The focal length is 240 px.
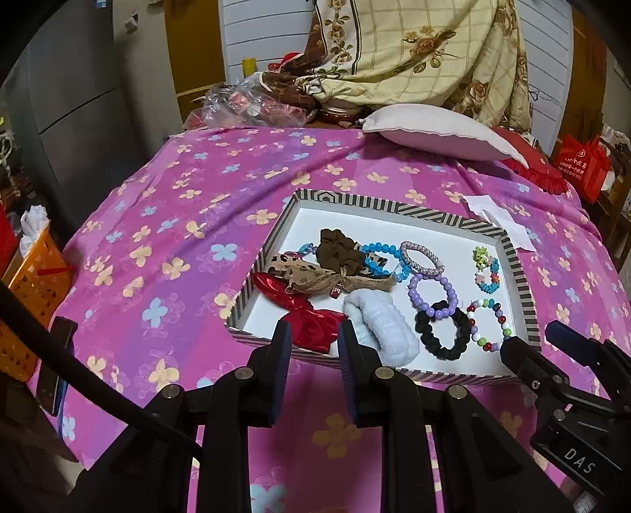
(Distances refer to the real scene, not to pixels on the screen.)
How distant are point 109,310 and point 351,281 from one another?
0.335 m

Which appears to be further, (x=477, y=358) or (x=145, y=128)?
(x=145, y=128)

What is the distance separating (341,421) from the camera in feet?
0.600

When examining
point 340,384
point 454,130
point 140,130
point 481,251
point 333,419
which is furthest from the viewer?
point 140,130

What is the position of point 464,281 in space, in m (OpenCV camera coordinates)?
(0.194, 0.021, 0.273)

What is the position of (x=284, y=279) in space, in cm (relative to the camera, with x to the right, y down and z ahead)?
(-3.2, 1.5, 24.6)

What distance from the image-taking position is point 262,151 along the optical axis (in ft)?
1.741

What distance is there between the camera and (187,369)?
0.690 feet

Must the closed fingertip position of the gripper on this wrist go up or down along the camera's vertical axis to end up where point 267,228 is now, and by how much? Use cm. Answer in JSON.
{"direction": "up", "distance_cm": 8.9}

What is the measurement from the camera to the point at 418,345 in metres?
0.198

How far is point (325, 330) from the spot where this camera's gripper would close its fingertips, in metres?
0.092

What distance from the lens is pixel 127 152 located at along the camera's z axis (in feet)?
3.024

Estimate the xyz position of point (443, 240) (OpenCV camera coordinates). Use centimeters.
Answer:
(18.6, -3.7, 32.0)

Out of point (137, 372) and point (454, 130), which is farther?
point (454, 130)

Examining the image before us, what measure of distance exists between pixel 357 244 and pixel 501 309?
215mm

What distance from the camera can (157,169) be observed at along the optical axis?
0.507 metres

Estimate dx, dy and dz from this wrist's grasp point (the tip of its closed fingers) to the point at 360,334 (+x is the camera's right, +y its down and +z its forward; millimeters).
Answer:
(40, 28, 82)

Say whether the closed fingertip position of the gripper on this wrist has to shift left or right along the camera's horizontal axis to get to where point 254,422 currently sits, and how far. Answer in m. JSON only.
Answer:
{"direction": "left", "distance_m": 0.020}

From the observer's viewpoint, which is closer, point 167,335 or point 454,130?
point 167,335

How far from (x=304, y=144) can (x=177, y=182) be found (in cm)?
31.9

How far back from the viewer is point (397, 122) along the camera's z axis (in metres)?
0.415

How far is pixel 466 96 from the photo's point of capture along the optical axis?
0.628 meters

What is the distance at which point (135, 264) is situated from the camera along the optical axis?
289 mm

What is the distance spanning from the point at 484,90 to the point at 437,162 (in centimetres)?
57.0

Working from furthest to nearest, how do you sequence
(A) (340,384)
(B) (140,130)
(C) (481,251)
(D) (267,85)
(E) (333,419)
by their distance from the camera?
(B) (140,130), (D) (267,85), (C) (481,251), (A) (340,384), (E) (333,419)

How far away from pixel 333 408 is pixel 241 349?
108 millimetres

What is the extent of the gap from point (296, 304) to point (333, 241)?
9.2 cm
